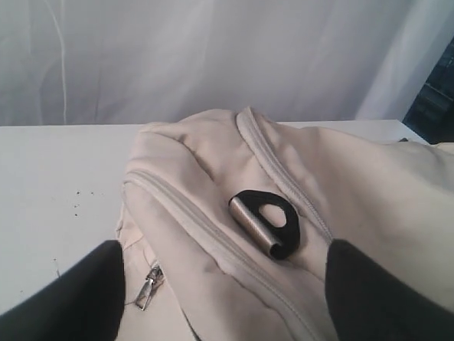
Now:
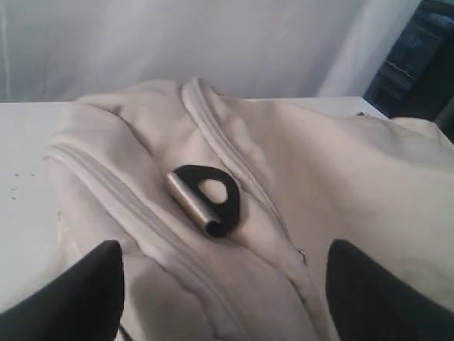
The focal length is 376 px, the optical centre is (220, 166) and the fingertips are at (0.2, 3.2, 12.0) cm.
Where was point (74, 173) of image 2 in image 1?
[154, 196]
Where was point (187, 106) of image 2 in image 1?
[243, 134]
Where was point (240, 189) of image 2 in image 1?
[298, 214]
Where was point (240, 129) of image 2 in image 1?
[292, 157]
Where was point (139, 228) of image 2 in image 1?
[217, 248]
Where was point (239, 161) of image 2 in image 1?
[294, 187]
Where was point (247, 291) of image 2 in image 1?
[316, 310]
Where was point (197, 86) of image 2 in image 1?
[251, 115]
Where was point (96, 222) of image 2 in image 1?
[178, 241]
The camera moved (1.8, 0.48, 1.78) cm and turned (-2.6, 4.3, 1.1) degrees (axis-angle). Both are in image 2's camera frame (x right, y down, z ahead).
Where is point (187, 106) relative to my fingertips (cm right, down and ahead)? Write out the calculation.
In image 1: (243, 134)
Lens distortion: small
Corrected for the turn = (243, 134) rotated by (2.6, -4.3, -1.1) degrees = (214, 117)
Shift in x = 214 - 187 = 27 px
Pixels from centre = 214 - 220 = -6 px
Depth = (focal length * move right - pixels from centre * move ahead) / shift = (376 * 1.8 - (-6) * 1.78) / 27 = (676.8 - (-10.68)) / 27 = 687.48 / 27 = 25.5 cm
Right of the camera = (x - centre x) * depth / focal length = (187 - 220) * 25.5 / 376 = -2.2 cm
Down from the camera = (y - centre y) * depth / focal length = (106 - 166) * 25.5 / 376 = -4.1 cm
Offset = (right, down, depth) - fingertips = (-2.2, -4.1, 25.5) - (0.2, 3.2, 12.0) = (-2.4, -7.3, 13.5) cm
Between the fingers? no
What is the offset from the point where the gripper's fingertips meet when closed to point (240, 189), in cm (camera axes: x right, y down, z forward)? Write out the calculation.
In image 1: (298, 214)
Lens distortion: small
Corrected for the turn = (298, 214) rotated by (2.6, -4.3, -1.1) degrees = (269, 195)
Shift in x = 269 - 240 = 29 px
Pixels from centre = 269 - 220 = 49 px
Depth = (focal length * move right - pixels from centre * move ahead) / shift = (376 * 1.8 - 49 * 1.78) / 29 = (676.8 - 87.22) / 29 = 589.58 / 29 = 20.3 cm
Right of the camera = (x - centre x) * depth / focal length = (240 - 220) * 20.3 / 376 = 1.1 cm
Down from the camera = (y - centre y) * depth / focal length = (189 - 166) * 20.3 / 376 = 1.2 cm
Offset = (right, down, depth) - fingertips = (1.1, 1.2, 20.3) - (0.2, 3.2, 12.0) = (0.9, -2.0, 8.3) cm
Between the fingers? no
